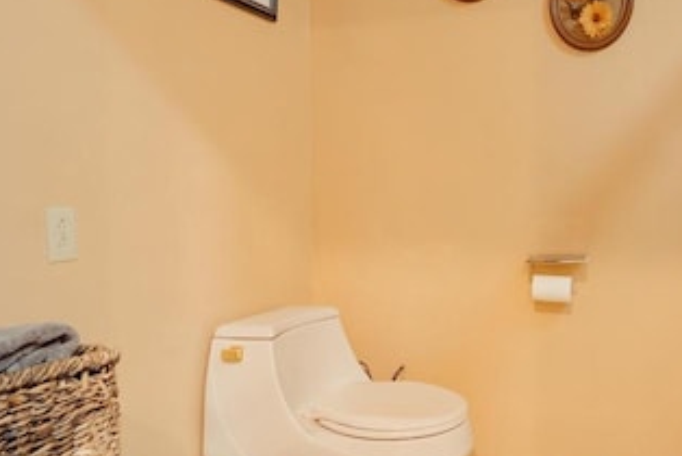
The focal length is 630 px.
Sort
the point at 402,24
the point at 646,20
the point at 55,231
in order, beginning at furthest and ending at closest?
the point at 402,24
the point at 646,20
the point at 55,231

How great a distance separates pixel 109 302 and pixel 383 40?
1.26m

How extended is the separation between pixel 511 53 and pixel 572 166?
0.44 metres

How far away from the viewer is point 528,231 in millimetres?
2050

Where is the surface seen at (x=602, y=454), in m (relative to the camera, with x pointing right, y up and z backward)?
(0.86, -0.74, -1.99)

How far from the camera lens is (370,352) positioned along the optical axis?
2352 mm

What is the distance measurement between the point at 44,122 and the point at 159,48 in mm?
388

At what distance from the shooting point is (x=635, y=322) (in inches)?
75.1

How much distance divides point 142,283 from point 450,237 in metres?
0.99

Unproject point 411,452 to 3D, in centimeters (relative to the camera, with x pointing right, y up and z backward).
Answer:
(20, -58, -168)

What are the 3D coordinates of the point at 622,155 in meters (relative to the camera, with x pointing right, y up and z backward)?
(0.90, 0.23, -1.89)

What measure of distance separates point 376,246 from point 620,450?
3.51 feet

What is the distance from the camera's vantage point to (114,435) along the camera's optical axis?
101 centimetres

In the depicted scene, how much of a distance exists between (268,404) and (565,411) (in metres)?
0.96

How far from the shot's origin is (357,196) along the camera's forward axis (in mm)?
2351

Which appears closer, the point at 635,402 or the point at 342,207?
the point at 635,402

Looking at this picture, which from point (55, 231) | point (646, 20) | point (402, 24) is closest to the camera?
point (55, 231)

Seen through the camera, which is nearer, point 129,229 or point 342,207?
point 129,229

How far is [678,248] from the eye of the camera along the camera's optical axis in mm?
1828

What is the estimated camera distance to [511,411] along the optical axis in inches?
83.4

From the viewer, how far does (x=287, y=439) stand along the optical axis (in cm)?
180

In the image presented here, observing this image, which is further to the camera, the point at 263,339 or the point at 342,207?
the point at 342,207

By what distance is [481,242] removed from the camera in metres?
2.13
